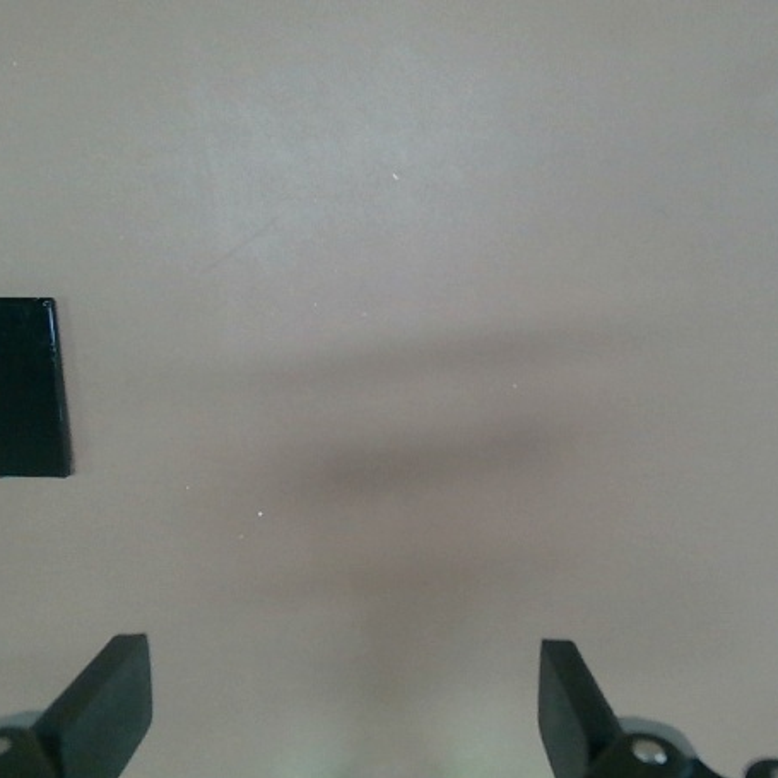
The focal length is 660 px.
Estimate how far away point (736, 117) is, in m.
0.530
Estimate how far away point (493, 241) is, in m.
0.551
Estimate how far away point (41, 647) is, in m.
0.634
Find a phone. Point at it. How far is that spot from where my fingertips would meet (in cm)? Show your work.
Where the fingertips would meet: at (352, 653), depth: about 16.4 cm
Phone: at (17, 387), depth: about 56.7 cm
Ahead = object depth - fingertip depth = 56.7 - 16.4 = 40.3 cm
Right of the fingertips: about -31.5 cm
Down from the fingertips: about -8.2 cm
Distance = sqrt(ahead^2 + right^2 + down^2) = sqrt(40.3^2 + (-31.5)^2 + (-8.2)^2) = 51.8 cm
